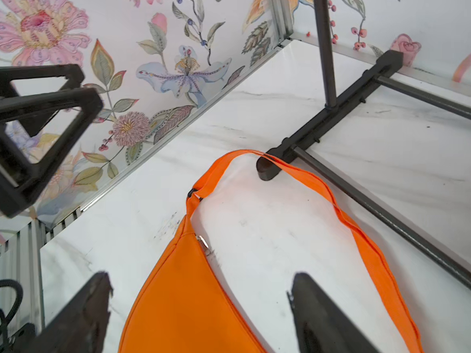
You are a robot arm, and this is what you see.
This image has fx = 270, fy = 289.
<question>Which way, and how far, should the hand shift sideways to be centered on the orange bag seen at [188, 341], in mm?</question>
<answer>14 millimeters to the left</answer>
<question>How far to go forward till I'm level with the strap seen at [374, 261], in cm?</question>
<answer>14.6 centimeters</answer>
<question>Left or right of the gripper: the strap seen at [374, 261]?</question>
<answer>right</answer>
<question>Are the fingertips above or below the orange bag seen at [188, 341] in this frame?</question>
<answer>above</answer>
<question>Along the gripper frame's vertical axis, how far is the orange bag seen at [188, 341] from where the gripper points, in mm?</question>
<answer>251 millimeters down</answer>
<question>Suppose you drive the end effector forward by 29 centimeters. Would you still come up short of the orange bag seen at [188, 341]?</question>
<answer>no</answer>
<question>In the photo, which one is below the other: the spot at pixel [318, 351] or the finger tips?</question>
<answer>the spot at pixel [318, 351]</answer>
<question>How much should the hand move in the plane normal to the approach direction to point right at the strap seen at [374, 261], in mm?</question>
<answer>192 millimeters to the right / 158 millimeters down</answer>
